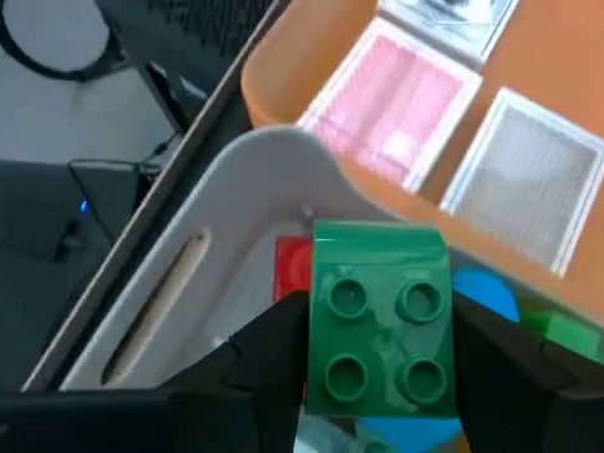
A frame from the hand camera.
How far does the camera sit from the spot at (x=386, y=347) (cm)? Around 9 centimeters.
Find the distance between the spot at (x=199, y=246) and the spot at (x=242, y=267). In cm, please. Around 4 centimeters.
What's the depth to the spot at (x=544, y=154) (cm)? Around 19 centimeters.
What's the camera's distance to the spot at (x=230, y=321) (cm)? Around 18 centimeters.
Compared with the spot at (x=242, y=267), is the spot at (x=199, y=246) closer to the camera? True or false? True.
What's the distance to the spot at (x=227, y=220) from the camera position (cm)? Around 15 centimeters.
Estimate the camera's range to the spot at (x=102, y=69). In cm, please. Around 113 centimeters.
